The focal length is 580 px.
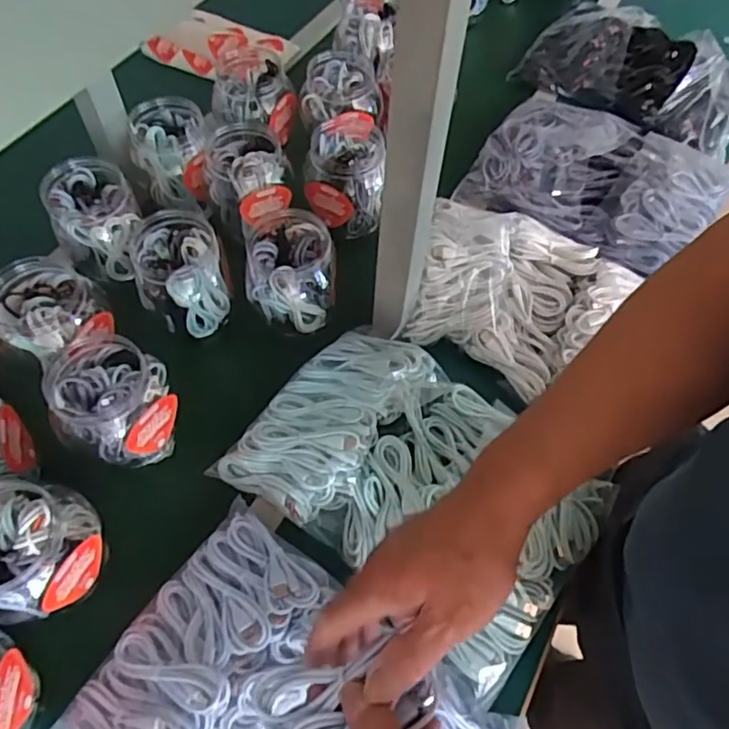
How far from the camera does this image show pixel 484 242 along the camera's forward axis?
746 millimetres

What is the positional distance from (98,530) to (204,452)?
0.23m

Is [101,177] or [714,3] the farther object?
[714,3]

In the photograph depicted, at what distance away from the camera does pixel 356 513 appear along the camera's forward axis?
0.61 metres

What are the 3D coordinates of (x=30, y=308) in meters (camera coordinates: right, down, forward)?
(-0.358, -0.060, 0.622)

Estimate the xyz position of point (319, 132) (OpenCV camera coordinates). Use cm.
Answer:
(-5.7, -29.6, 73.9)

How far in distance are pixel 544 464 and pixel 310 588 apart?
30.5 centimetres

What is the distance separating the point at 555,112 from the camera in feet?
2.92

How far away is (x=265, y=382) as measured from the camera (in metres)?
0.80

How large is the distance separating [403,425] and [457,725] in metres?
0.30

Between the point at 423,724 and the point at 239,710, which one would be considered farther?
the point at 239,710

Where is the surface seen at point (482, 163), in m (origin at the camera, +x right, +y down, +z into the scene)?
(0.176, -0.298, 0.861)

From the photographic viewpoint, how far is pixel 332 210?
0.76 metres

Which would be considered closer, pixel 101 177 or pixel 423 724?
pixel 423 724

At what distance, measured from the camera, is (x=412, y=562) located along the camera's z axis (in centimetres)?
33.7

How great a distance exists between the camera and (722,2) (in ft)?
4.70

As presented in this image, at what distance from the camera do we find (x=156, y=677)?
494 mm

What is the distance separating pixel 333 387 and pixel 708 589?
1.397 feet

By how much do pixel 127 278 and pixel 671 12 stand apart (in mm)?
1430

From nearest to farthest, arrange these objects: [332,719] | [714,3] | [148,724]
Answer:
[332,719], [148,724], [714,3]

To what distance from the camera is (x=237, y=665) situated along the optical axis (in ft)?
1.69

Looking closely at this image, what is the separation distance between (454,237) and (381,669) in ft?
1.80

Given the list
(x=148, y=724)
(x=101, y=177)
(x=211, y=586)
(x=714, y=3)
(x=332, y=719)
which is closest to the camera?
(x=332, y=719)
